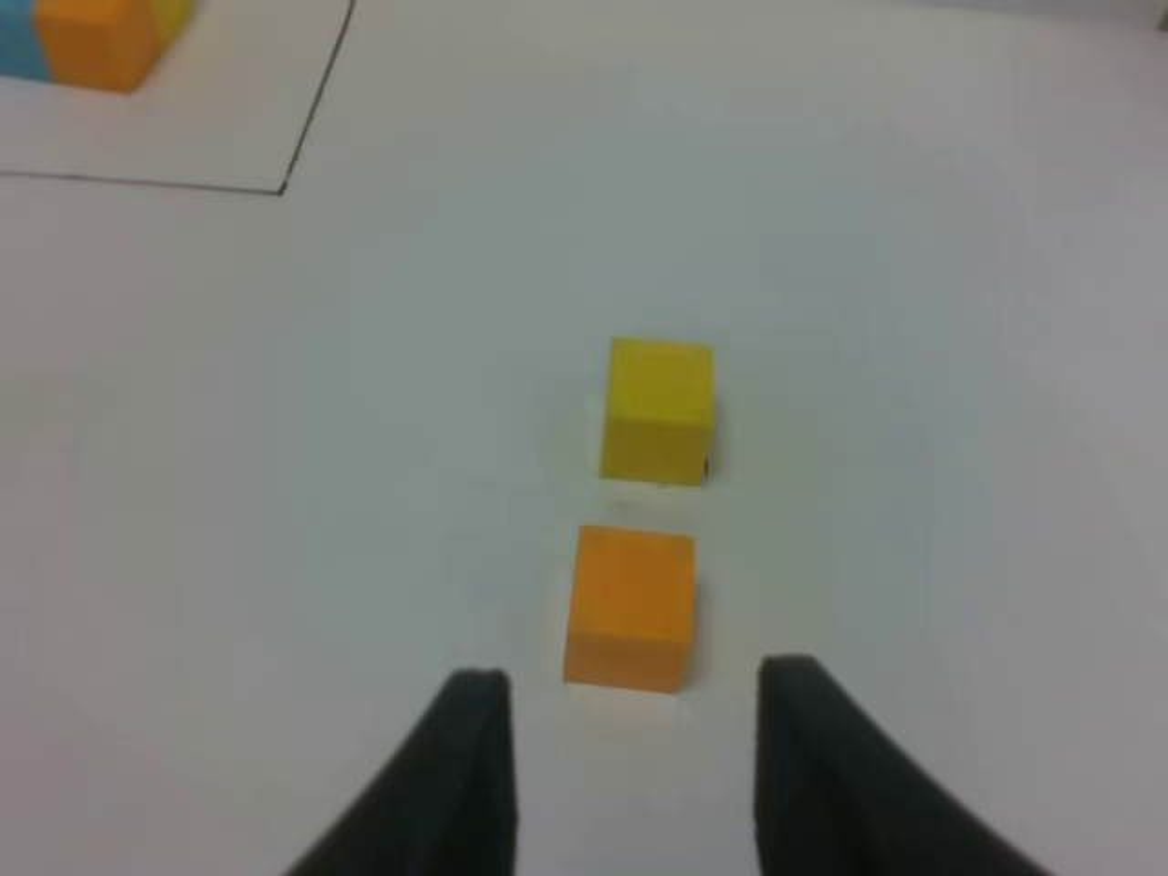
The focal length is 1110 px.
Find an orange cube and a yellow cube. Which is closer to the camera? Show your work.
Orange cube: at (630, 606), depth ≈ 35.2 cm
Yellow cube: at (657, 409), depth ≈ 40.2 cm
Depths: 35.2 < 40.2
Answer: orange cube
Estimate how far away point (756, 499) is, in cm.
42.8
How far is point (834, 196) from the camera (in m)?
0.548
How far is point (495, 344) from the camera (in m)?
0.470
